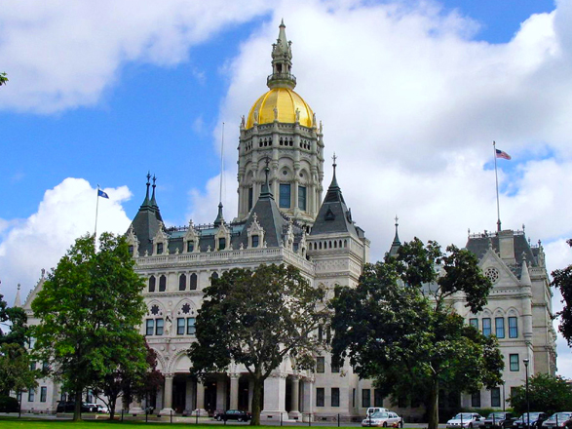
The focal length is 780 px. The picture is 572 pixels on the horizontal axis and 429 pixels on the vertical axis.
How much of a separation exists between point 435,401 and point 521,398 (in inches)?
621

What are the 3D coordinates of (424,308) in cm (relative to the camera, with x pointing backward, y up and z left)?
(-5722, -686, -1009)

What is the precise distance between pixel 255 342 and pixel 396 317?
663 inches

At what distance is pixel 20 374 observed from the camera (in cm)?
6698

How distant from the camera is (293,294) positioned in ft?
207

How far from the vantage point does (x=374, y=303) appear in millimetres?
56656

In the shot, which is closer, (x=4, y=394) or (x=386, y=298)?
(x=386, y=298)

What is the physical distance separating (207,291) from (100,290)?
894 cm

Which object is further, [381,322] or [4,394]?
[4,394]

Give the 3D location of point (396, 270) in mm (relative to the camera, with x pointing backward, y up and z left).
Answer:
(-60676, -4336, -8514)

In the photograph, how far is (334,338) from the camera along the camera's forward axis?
58.7m

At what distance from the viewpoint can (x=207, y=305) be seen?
65441 millimetres

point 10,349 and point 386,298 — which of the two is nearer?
point 386,298

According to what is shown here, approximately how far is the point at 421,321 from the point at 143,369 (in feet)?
86.0

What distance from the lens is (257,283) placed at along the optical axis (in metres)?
62.6

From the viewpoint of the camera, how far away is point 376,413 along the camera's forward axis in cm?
7314

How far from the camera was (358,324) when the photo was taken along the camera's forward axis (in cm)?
5730

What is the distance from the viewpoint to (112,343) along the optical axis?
216 feet

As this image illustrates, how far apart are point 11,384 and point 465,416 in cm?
3999

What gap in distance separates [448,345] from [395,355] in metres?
4.01

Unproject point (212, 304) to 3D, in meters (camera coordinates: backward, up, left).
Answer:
(-65.07, -7.49, 6.07)
